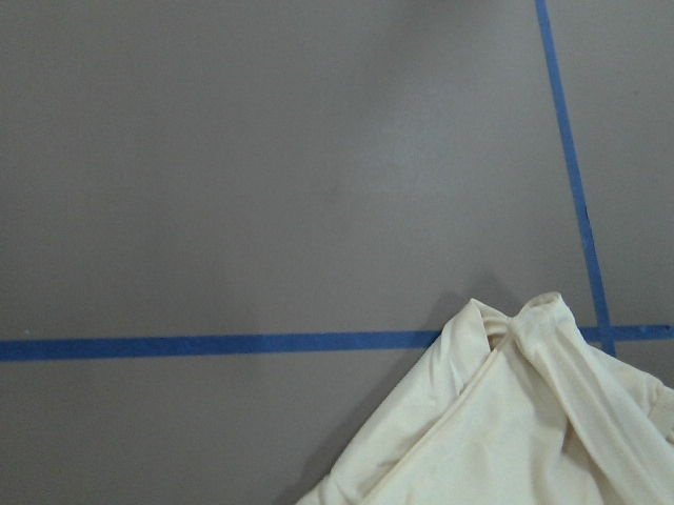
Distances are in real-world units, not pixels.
From the point at column 228, row 305 to the point at column 394, row 241 it is 10.3 cm.
The direct distance between the point at column 400, row 367 and the point at column 422, row 89 works out to 18.2 cm.
Depth-wise, of the point at column 143, row 440 and the point at column 400, row 367, the nearer is the point at column 143, row 440.
Looking at the point at column 228, row 305 and the point at column 556, row 250, the camera sits closer to the point at column 228, row 305.
In the real scene, the point at column 305, row 298 and the point at column 143, row 440 are separated by 10.4 cm, point to point.
